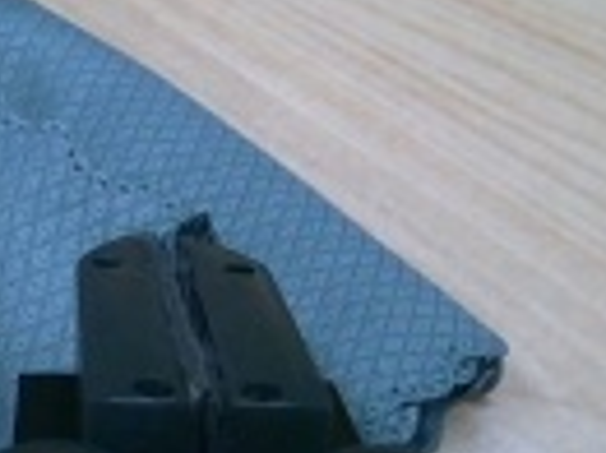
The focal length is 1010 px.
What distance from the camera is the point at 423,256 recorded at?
172mm

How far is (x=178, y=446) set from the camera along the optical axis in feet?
0.24

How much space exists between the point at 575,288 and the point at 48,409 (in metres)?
0.11

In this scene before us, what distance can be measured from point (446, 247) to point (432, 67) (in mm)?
42

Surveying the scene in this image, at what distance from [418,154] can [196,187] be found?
51 millimetres

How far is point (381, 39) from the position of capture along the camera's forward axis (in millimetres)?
203

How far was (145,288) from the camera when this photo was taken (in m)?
0.09

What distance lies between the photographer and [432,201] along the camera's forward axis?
0.589ft

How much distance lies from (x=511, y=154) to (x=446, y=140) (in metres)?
0.01

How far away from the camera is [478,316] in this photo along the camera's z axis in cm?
16.6

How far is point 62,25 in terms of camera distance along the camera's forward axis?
0.18m

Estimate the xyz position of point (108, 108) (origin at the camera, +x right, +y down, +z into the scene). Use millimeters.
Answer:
(-31, -19, 158)

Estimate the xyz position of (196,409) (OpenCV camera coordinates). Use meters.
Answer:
(-0.008, 0.014, 0.075)

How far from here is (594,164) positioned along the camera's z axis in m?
0.19

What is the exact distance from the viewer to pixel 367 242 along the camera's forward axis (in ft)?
0.49

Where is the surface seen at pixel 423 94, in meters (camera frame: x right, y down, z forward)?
(0.021, -0.024, 0.194)

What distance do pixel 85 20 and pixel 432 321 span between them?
0.10m

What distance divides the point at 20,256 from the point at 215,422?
1.74 inches
